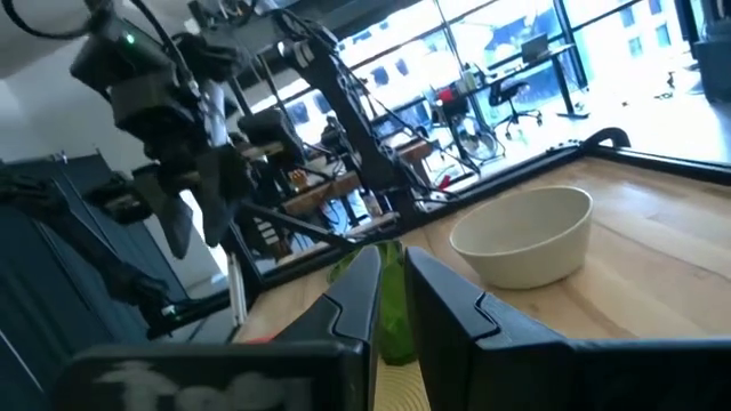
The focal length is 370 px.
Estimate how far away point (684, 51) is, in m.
3.468
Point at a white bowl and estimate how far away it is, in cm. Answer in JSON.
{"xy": [519, 239], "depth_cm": 51.5}
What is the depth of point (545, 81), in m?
3.925
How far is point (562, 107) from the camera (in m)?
3.989
